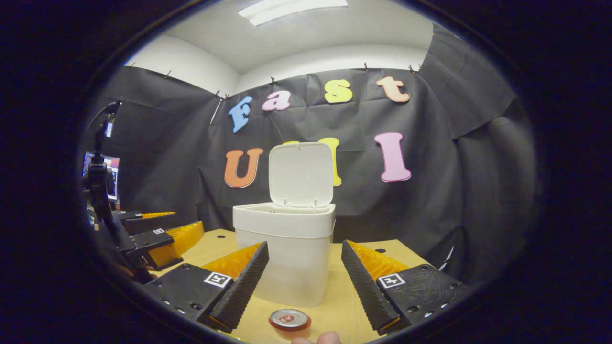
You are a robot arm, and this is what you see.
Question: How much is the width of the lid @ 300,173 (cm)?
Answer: 19.0

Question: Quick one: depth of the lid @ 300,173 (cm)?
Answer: 43.2

